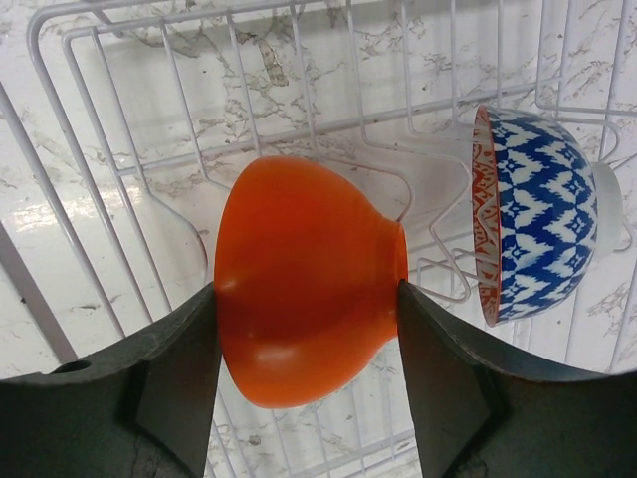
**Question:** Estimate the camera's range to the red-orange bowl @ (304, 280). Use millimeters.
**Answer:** About 133 millimeters from the camera.

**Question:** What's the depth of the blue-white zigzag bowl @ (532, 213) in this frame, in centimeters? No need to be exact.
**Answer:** Close to 16 centimeters.

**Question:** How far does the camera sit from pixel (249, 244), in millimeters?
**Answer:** About 132 millimeters from the camera.

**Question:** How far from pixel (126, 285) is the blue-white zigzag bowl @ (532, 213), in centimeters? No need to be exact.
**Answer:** Around 22 centimeters, point to point.

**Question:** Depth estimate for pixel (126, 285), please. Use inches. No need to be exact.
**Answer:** Around 9 inches.

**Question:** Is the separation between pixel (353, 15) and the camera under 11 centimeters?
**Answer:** no

